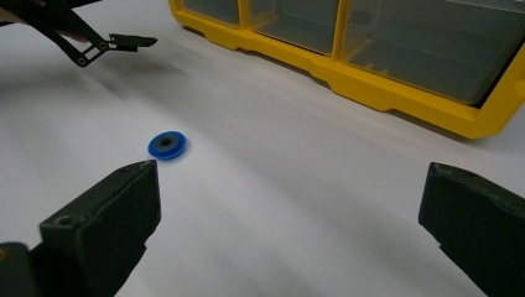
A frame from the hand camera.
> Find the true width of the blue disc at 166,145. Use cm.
2.8 centimeters
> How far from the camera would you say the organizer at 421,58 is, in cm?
It's 20.2 centimeters away.
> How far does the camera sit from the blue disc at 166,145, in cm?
I'd estimate 21.7 centimeters.
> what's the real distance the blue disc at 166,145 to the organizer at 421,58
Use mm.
They're about 209 millimeters apart.
